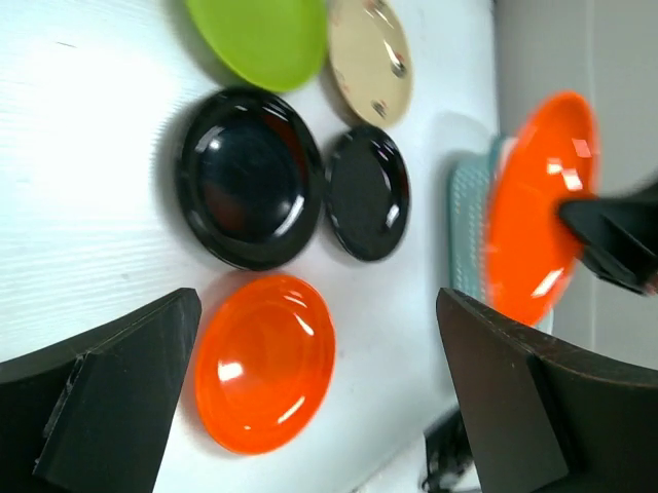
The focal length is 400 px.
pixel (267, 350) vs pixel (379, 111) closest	pixel (267, 350)
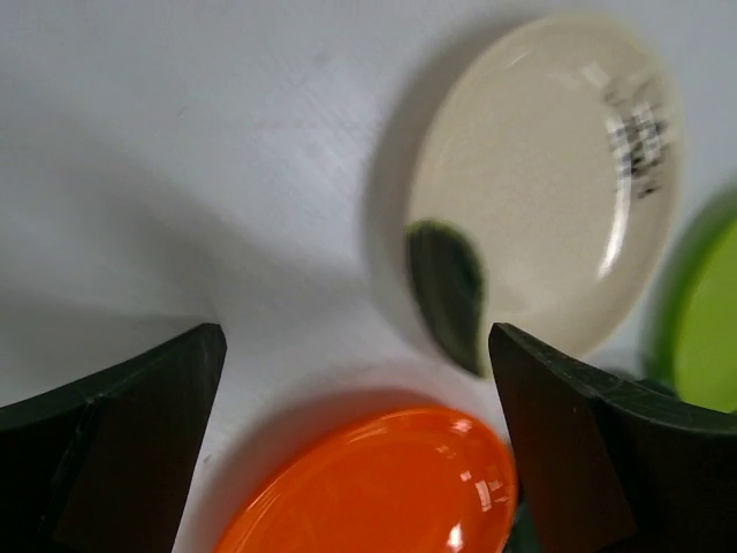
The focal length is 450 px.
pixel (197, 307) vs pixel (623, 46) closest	pixel (197, 307)
